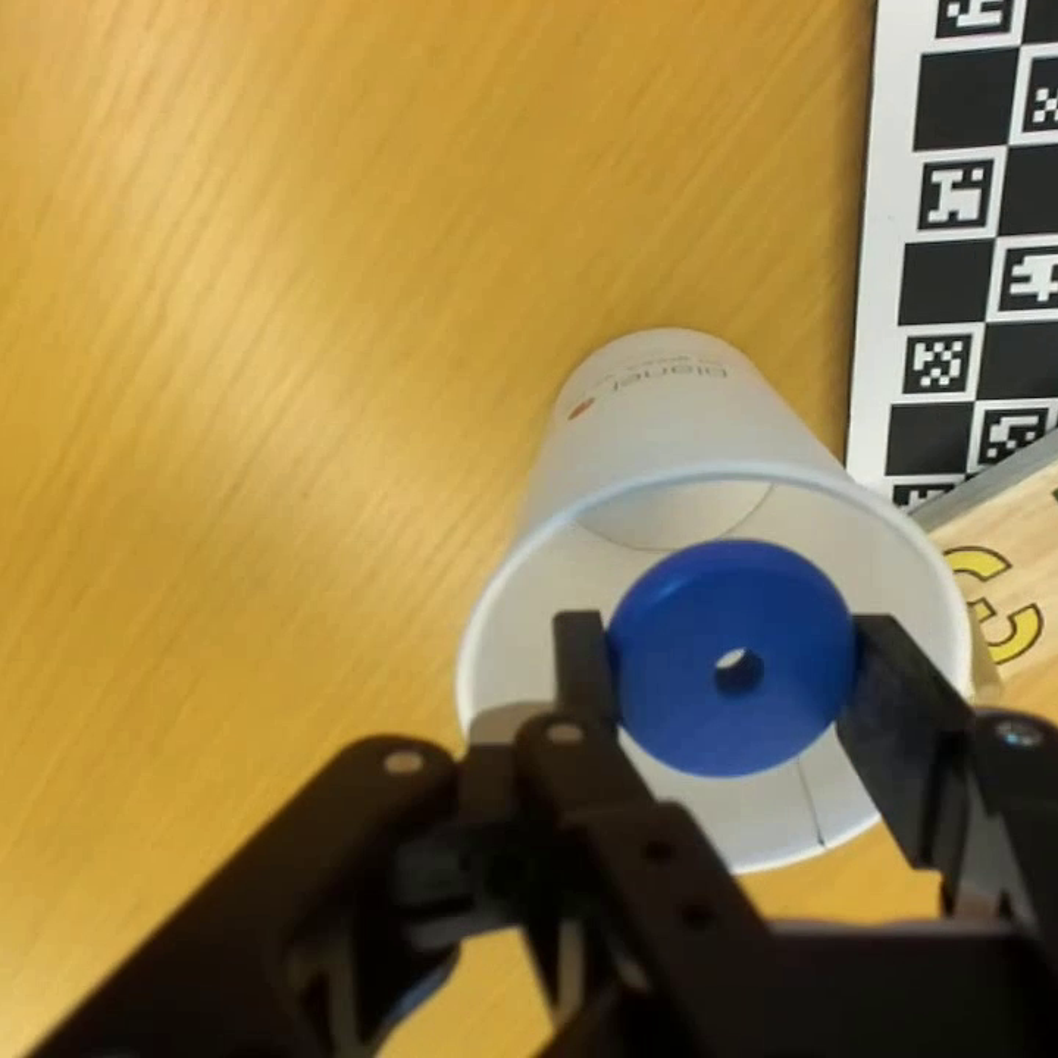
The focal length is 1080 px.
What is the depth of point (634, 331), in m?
0.27
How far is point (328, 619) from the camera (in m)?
0.32
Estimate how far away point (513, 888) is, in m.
0.12
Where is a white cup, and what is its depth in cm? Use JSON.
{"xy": [653, 412], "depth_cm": 19.9}
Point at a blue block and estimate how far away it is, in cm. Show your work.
Pixel: (729, 601)
Opposite edges: (711, 542), (757, 771)
Size in pixels = sqrt((757 - 711)**2 + (771 - 542)**2) = 234 px
Physical size ~ 3.7 cm
Distance = focal length * physical size / size in pixels = 1080 * 3.7 / 234 = 17.1 cm
